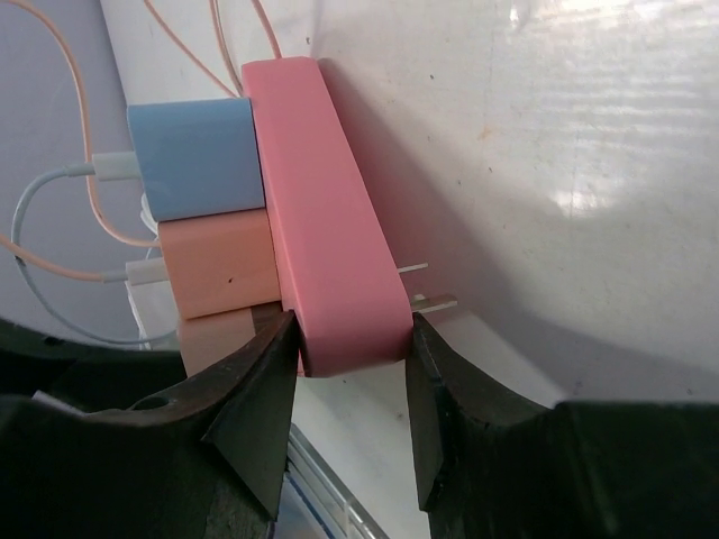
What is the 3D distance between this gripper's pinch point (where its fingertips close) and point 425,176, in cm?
5.7

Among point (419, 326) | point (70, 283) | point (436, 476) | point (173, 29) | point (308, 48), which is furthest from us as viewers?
point (70, 283)

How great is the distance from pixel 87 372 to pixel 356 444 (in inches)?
6.18

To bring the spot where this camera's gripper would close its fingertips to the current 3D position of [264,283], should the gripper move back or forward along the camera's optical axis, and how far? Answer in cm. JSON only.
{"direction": "forward", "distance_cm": 2.8}

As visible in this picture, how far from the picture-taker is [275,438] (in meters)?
0.103

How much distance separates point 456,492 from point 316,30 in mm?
182

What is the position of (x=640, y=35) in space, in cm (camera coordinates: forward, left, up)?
(9.1, -5.6, 4.8)

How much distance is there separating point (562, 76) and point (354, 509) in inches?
11.81

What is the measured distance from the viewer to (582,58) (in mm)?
101

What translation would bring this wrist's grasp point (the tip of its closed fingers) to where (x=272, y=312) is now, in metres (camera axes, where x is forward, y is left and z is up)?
(0.034, 0.035, 0.000)

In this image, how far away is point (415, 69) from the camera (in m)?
0.145

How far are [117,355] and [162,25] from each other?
0.861 ft

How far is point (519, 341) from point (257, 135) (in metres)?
0.115

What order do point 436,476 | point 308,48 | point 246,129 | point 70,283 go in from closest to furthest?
point 436,476
point 246,129
point 308,48
point 70,283

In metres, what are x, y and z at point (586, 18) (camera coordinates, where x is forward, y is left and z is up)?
(0.098, -0.049, 0.056)

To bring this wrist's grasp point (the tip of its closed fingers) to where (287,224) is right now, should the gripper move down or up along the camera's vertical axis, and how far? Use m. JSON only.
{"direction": "up", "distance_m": 0.032}

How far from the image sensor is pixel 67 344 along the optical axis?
22.9 centimetres

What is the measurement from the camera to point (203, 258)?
16.9cm

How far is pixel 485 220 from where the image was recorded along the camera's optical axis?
13.9 centimetres

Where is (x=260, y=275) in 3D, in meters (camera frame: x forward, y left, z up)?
(0.176, 0.043, -0.003)

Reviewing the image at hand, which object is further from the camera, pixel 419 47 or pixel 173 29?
pixel 173 29

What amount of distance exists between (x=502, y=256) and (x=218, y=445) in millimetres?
101

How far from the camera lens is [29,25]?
1.690ft

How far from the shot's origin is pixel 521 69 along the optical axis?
0.375ft

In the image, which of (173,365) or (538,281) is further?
(173,365)

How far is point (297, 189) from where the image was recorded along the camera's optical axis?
14.2 cm
